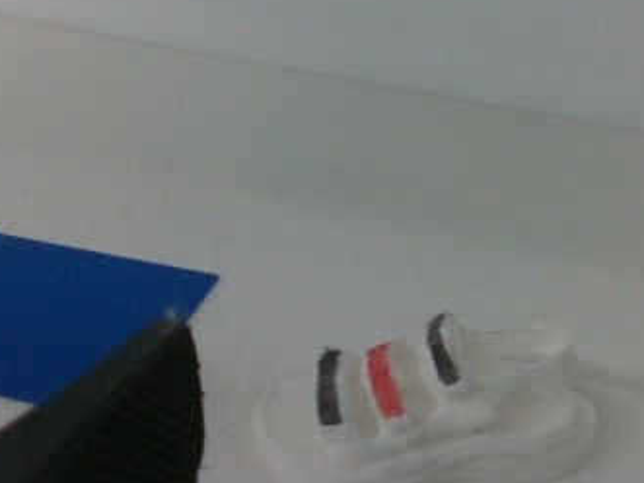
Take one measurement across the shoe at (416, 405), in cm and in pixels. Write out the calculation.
True size ≈ 12.4 cm
Endpoints: (254, 424), (573, 388)
Size in pixels = √((573 − 254)² + (424 − 388)²) = 321 px
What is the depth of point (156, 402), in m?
0.098
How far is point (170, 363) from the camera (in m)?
0.102
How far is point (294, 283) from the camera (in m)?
0.433
